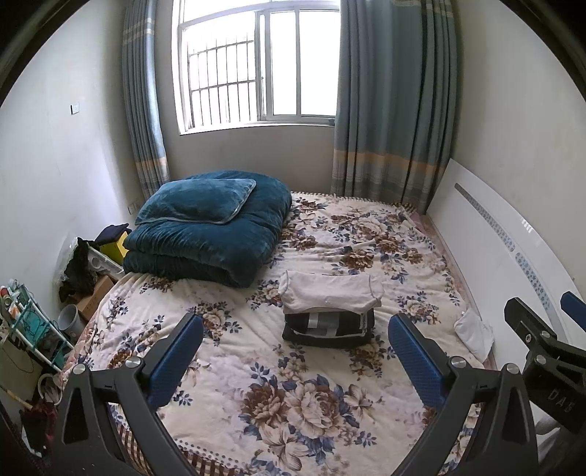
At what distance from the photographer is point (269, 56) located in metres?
1.156

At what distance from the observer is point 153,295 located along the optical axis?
0.781m

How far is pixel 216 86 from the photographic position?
55.38 inches

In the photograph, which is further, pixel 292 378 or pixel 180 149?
pixel 180 149

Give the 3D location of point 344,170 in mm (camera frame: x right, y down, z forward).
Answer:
(328, -515, 1420)

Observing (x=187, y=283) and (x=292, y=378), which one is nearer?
(x=292, y=378)

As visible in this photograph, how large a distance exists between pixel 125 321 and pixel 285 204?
0.931 metres

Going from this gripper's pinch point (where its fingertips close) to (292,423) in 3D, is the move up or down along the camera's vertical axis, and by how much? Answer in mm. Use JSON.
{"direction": "down", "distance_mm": 432}

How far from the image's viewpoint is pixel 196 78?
4.443 ft

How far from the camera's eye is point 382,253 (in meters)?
0.980

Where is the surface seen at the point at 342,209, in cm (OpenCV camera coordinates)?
(27.3, -21.8, 127.1)

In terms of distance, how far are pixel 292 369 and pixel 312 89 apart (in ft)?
5.351

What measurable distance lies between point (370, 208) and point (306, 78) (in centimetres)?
101.3

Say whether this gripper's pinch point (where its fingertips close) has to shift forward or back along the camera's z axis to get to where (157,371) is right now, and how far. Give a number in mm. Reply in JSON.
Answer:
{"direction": "back", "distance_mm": 62}

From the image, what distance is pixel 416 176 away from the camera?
52.17 inches

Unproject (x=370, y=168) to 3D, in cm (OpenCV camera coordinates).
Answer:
(51.3, -53.6, 140.4)

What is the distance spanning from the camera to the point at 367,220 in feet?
3.909

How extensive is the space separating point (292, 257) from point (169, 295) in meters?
0.545

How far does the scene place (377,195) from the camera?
148.4cm

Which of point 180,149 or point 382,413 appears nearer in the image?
point 382,413

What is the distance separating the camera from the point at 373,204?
1.355m

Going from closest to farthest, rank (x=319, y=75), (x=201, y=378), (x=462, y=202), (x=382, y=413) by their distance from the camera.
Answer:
(x=382, y=413)
(x=201, y=378)
(x=462, y=202)
(x=319, y=75)

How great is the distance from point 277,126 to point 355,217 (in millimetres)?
828

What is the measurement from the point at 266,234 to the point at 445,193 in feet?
3.767

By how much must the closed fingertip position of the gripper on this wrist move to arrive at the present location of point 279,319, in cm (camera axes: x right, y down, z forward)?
(-5.2, 20.9, 60.3)

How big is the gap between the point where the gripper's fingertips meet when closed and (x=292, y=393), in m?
0.551

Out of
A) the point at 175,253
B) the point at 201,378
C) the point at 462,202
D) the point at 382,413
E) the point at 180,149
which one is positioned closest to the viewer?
the point at 382,413
